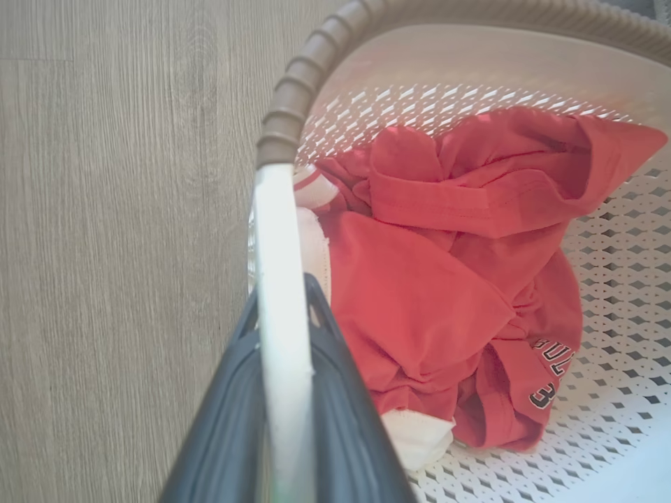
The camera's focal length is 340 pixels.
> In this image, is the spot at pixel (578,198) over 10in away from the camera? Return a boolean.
False
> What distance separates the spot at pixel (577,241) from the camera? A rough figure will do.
11in.
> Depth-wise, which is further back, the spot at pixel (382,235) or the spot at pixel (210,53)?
The spot at pixel (210,53).
